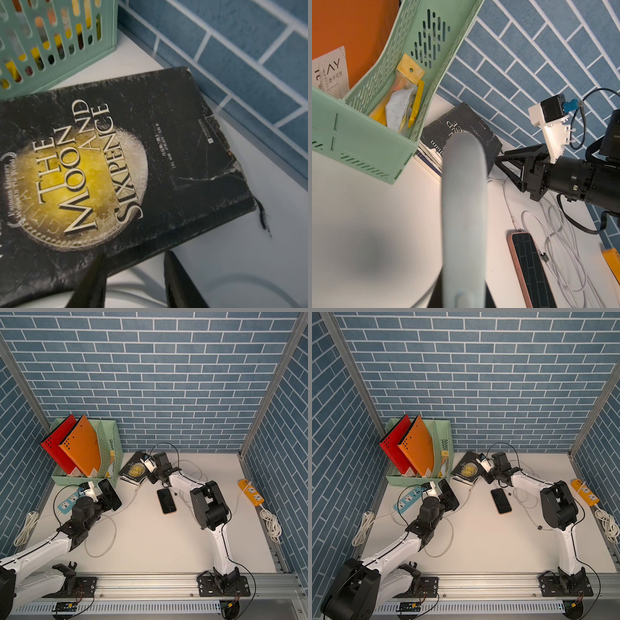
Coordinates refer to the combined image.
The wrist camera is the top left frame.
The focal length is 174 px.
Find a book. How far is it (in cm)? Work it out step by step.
Pixel: (95, 173)
Opposite edges: (62, 87), (116, 272)
Apparent span = sqrt((116 - 62)**2 + (272 - 87)**2) = 193 px
True span ~ 15.5 cm
Depth = focal length * true span / apparent span = 174 * 15.5 / 193 = 14.0 cm
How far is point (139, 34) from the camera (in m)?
0.284
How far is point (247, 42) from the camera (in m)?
0.188
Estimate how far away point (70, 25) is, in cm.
17.9
